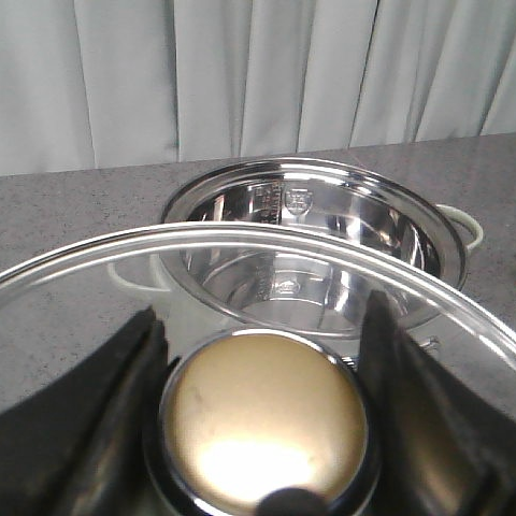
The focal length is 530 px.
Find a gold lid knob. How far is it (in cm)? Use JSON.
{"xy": [262, 416], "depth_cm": 9.4}
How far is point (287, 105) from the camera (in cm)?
79.4
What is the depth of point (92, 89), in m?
0.673
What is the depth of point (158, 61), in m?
0.684
